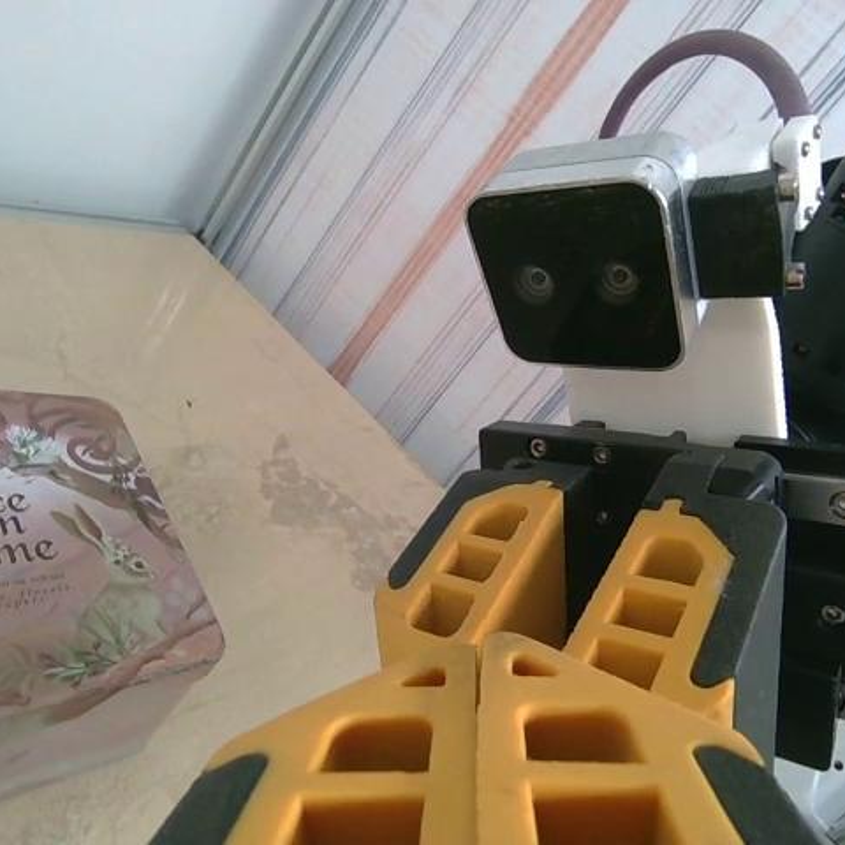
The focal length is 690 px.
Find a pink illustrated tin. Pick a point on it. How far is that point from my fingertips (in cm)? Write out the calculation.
Where the fingertips would meet: pixel (474, 668), depth ~ 9.4 cm
Pink illustrated tin: pixel (66, 625), depth ~ 28.6 cm
Ahead = object depth - fingertip depth = 28.6 - 9.4 = 19.2 cm
Right of the fingertips ~ -17.0 cm
Down from the fingertips ~ 5.3 cm
Straight-line distance = sqrt(ahead**2 + right**2 + down**2) = sqrt(19.2**2 + (-17.0)**2 + 5.3**2) = 26.2 cm
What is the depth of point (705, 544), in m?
0.117
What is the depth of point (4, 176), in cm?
69.6
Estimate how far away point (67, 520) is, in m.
0.324
